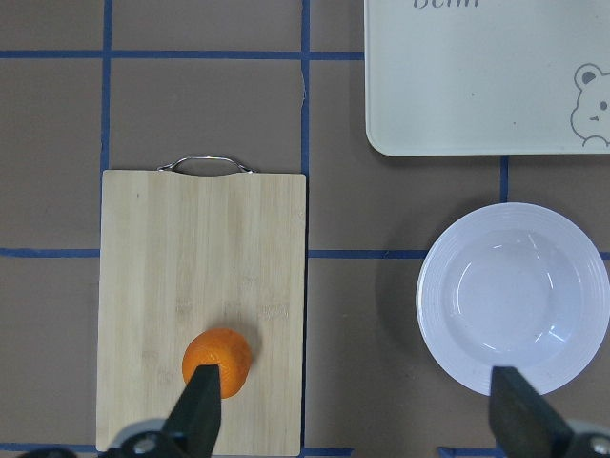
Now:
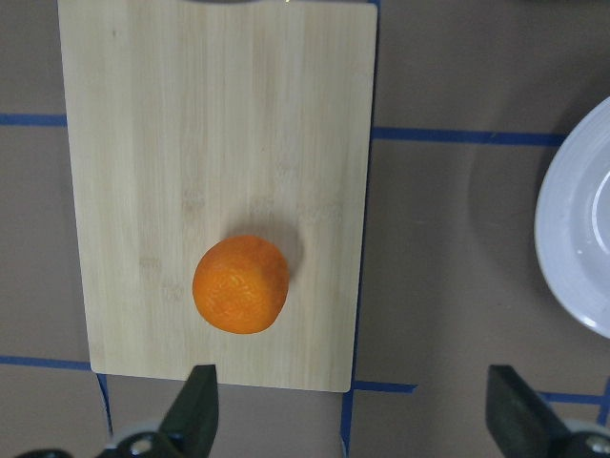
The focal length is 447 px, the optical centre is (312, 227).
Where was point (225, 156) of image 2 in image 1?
[207, 273]
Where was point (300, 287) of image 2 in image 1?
[261, 368]
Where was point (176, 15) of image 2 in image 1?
[179, 185]
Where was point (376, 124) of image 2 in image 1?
[309, 248]
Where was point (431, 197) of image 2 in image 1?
[350, 296]
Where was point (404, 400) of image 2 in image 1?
out of view
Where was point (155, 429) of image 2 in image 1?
on the gripper
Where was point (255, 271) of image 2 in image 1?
[227, 349]
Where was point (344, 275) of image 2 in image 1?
[293, 357]
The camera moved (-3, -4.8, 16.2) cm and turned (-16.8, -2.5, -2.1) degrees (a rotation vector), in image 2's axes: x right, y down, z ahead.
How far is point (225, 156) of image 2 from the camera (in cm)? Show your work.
Match in image 1: (207, 273)
Lens distortion: small
Without the rotation = (207, 273) rotated by (16.8, 2.5, 2.1) degrees = (227, 137)
Parallax in y = 137 - 156 = -19 px
Pixels from centre = 137 - 227 = -90 px
Depth = (focal length * move down - pixels from centre * move ahead) / parallax = (447 * (-4.8) - (-90) * 16.2) / (-19) = (-2145.6 - (-1458)) / (-19) = -687.6 / (-19) = 36.2 cm
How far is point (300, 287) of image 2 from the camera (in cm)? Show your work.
Match in image 1: (261, 368)
Lens distortion: small
Without the rotation = (261, 368) rotated by (16.8, 2.5, 2.1) degrees = (280, 231)
Parallax in y = 231 - 287 = -56 px
Pixels from centre = 231 - 227 = 4 px
Depth = (focal length * move down - pixels from centre * move ahead) / parallax = (447 * (-4.8) - 4 * 16.2) / (-56) = (-2145.6 - 64.8) / (-56) = -2210.4 / (-56) = 39.5 cm
